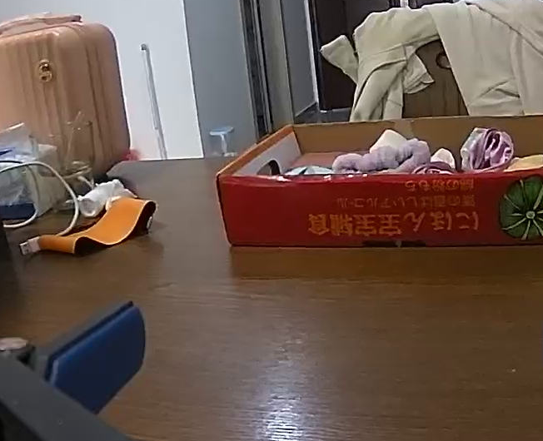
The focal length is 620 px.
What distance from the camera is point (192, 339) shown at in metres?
0.438

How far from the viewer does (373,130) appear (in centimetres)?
73.0

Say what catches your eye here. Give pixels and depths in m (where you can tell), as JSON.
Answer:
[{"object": "red cardboard box", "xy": [396, 215], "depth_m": 0.526}, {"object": "lilac cloth", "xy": [485, 149], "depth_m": 0.594}, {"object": "orange cloth band", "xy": [109, 228]}, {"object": "purple scrunchie", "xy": [384, 155], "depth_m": 0.618}]

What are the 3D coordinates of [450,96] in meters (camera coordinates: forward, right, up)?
(1.281, 0.384, 0.267)

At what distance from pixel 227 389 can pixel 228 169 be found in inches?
10.64

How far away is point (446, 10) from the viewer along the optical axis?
1.254 metres

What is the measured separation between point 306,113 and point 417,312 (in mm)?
4492

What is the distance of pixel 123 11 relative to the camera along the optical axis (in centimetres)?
299.1

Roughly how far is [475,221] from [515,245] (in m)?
0.042

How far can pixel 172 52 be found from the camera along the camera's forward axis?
299.6cm

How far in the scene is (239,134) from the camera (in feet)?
11.895

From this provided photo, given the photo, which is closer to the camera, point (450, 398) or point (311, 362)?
point (450, 398)

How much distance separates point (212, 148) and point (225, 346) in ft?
9.477

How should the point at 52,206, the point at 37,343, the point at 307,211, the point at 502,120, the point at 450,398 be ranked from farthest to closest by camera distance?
the point at 52,206 → the point at 502,120 → the point at 307,211 → the point at 37,343 → the point at 450,398

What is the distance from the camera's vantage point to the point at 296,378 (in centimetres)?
37.5

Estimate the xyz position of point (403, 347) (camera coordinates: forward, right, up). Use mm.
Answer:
(388, 83, -83)

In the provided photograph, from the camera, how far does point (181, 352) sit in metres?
0.422

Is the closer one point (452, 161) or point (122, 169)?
point (452, 161)
